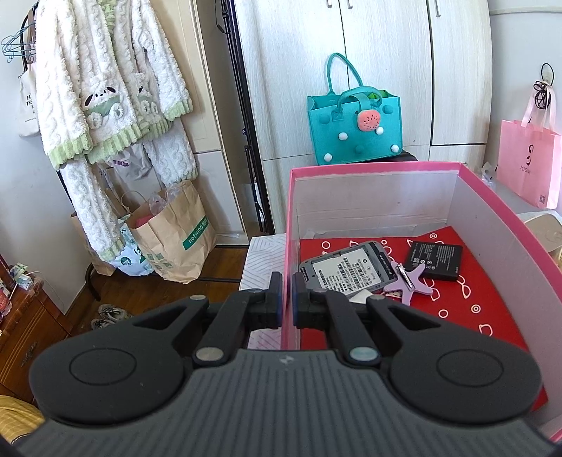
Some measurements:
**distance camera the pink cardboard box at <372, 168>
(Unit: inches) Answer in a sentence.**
The estimated depth of the pink cardboard box at <372, 168> from the camera is 10.5 in.

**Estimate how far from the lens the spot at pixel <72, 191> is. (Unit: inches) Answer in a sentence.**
The spot at pixel <72, 191> has a depth from the camera of 22.0 in.

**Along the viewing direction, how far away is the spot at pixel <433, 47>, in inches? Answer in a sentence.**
The distance from the camera to the spot at pixel <433, 47> is 28.3 in.

